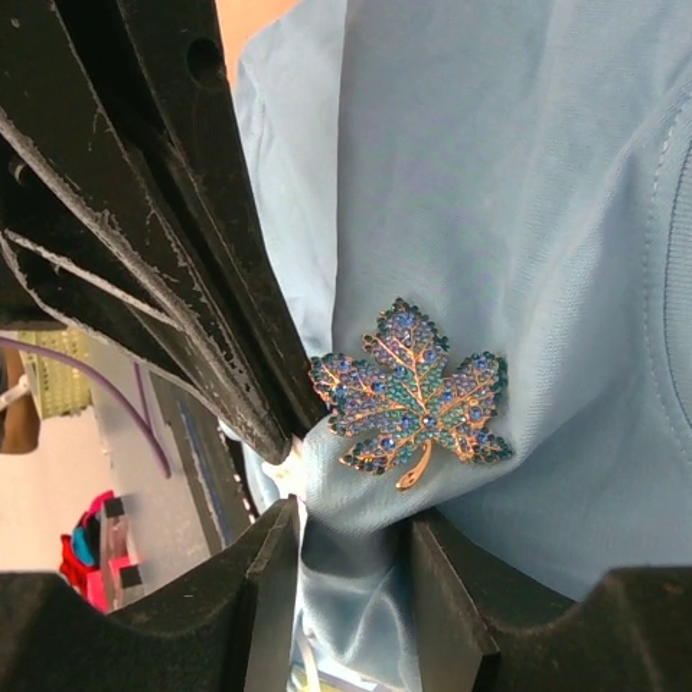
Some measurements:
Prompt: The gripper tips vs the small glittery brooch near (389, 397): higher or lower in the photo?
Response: Lower

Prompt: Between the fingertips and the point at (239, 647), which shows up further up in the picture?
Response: The fingertips

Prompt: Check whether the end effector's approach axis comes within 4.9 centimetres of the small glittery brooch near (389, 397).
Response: Yep

